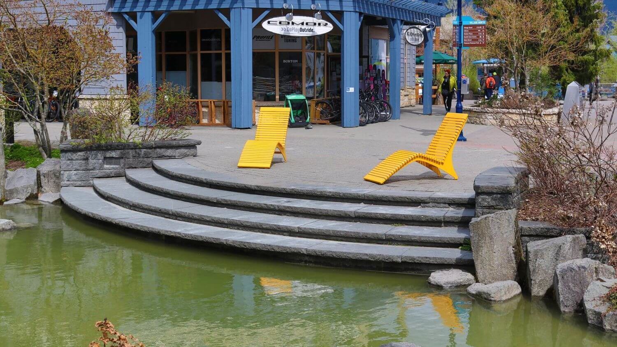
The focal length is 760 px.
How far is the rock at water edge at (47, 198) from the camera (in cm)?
1184.4
